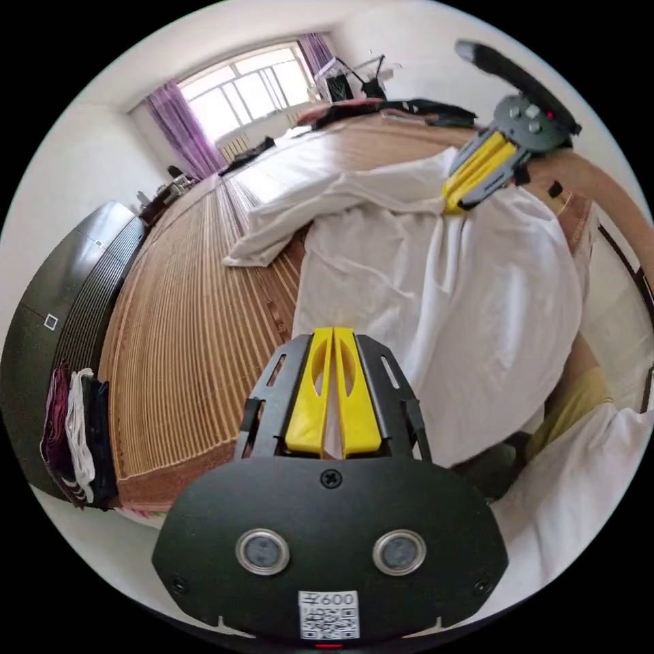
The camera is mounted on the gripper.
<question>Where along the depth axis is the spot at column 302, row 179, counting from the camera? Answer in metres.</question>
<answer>0.465 metres.</answer>
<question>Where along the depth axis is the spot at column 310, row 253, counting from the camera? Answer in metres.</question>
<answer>0.297 metres.</answer>
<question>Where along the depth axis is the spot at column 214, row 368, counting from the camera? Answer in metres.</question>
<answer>0.263 metres.</answer>
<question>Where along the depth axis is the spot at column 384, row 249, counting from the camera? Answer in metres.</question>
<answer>0.257 metres.</answer>
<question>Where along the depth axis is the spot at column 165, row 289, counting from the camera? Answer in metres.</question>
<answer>0.433 metres.</answer>
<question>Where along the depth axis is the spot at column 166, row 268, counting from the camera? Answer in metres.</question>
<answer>0.493 metres.</answer>
